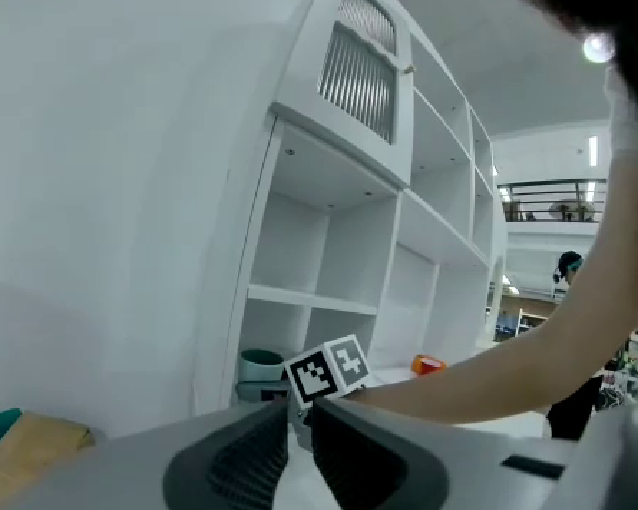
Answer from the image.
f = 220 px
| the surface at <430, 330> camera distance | 95.0 centimetres. |
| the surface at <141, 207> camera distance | 35.7 centimetres. |
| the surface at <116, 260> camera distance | 32.5 centimetres. |
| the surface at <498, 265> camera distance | 172.0 centimetres. |
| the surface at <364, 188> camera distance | 43.4 centimetres. |
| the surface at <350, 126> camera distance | 33.9 centimetres. |
